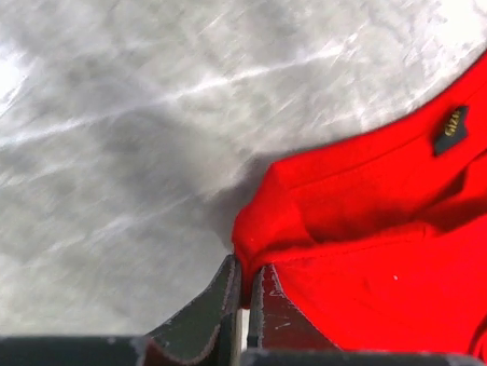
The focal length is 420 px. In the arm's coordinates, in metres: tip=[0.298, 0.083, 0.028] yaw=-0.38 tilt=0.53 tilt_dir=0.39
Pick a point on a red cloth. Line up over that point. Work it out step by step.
Red cloth: at (475, 248)
Where the gripper would land: (240, 247)
Gap right in the image ~ 0.119 m
Gap up in the image ~ -0.025 m
Image right, in the arm's axes = (cos(yaw), sin(yaw)) = (cos(-0.38), sin(-0.38)) = (0.929, -0.371)
Image up, in the arm's axes = (-sin(yaw), cos(yaw)) = (0.371, 0.929)
Move = gap right * image right + gap up * image up = 0.119 * (0.929, -0.371) + (-0.025) * (0.371, 0.929) = (0.101, -0.067) m
Target = tip + move = (0.298, 0.083) + (0.101, -0.067) = (0.399, 0.016) m
Distance to move = sqrt(0.101**2 + (-0.067)**2) = 0.121 m
Lined up to begin with (within 0.02 m)? 0.121 >= 0.02, so no
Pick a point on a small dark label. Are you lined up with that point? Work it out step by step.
Small dark label: at (454, 133)
Where the gripper would land: (240, 247)
Gap right in the image ~ 0.093 m
Gap up in the image ~ 0.034 m
Image right, in the arm's axes = (cos(yaw), sin(yaw)) = (cos(-0.38), sin(-0.38)) = (0.929, -0.371)
Image up, in the arm's axes = (-sin(yaw), cos(yaw)) = (0.371, 0.929)
Move = gap right * image right + gap up * image up = 0.093 * (0.929, -0.371) + 0.034 * (0.371, 0.929) = (0.099, -0.003) m
Target = tip + move = (0.298, 0.083) + (0.099, -0.003) = (0.397, 0.080) m
Distance to move = sqrt(0.099**2 + (-0.003)**2) = 0.099 m
Lined up (within 0.02 m)? 0.099 >= 0.02, so no
